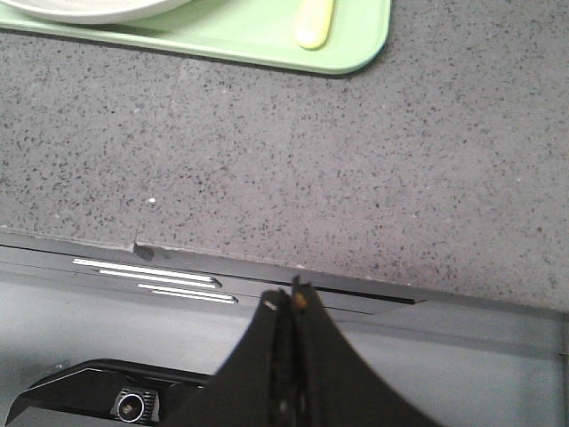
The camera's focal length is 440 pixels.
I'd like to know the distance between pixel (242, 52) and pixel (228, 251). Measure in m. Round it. My estimate is 0.13 metres.
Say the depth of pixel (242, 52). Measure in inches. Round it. Somewhere near 11 inches.
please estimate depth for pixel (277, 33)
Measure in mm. Somewhere near 294 millimetres.
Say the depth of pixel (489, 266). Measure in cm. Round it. Somewhere near 25 centimetres.
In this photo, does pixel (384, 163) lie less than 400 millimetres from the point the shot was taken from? Yes
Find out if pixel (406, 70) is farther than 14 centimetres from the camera Yes
